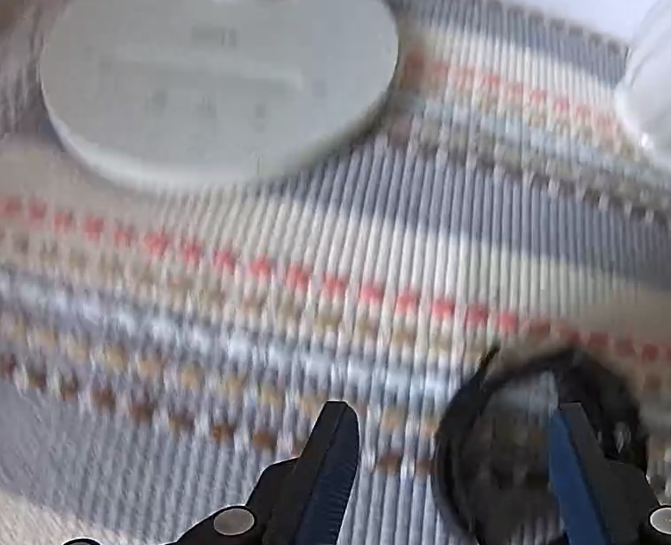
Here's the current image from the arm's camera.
Of the two, the surface at <497, 116> and the surface at <424, 503>, the farther is the surface at <497, 116>.
Of the two, the surface at <655, 327> and the surface at <570, 168>, the farther is the surface at <570, 168>.
Of the two, the surface at <385, 64> and the surface at <409, 479>, the farther is the surface at <385, 64>.
The surface at <622, 254> lies at roughly 20 cm from the camera.
Going straight from the surface at <655, 327> to the surface at <570, 168> covers 8 cm.
Taking depth into account, the surface at <409, 479> and the surface at <497, 116> are 16 cm apart.
A string stretched from the surface at <622, 254> to the surface at <385, 64> would measure 12 cm.
